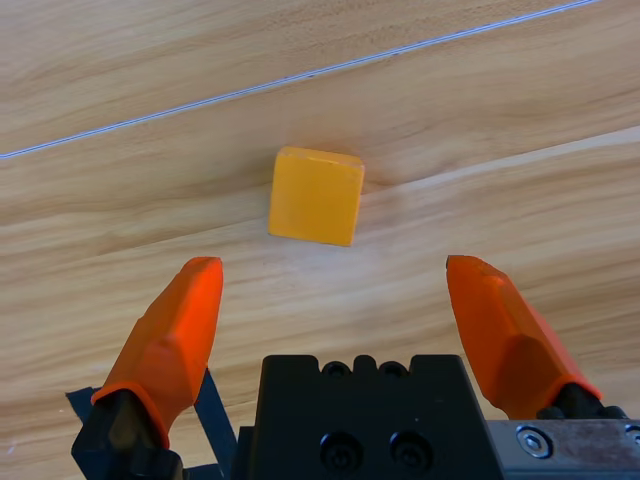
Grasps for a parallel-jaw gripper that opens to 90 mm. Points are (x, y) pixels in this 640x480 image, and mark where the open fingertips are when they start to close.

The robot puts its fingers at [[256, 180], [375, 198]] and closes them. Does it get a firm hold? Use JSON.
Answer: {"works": true}

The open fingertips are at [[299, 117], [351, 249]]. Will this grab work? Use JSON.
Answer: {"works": true}

